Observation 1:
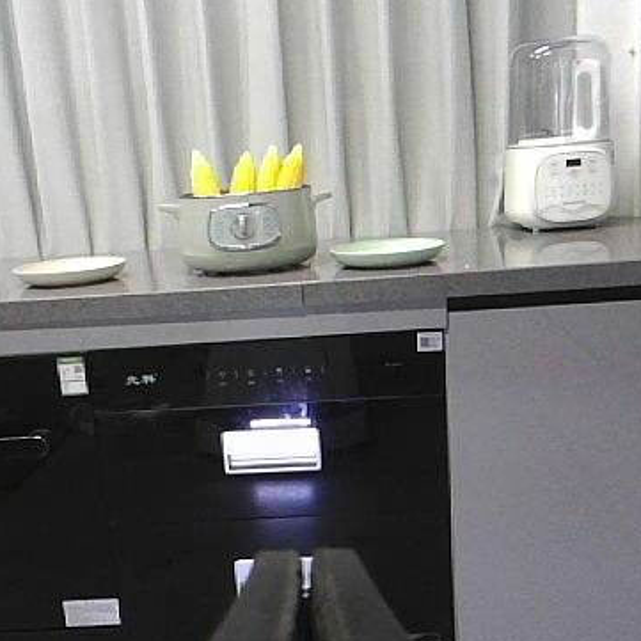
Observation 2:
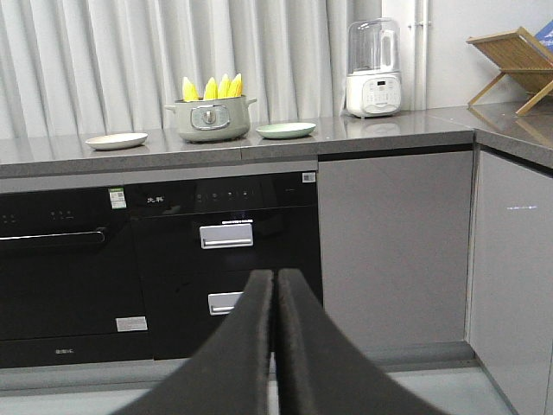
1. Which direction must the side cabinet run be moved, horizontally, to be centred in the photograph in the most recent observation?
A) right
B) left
B) left
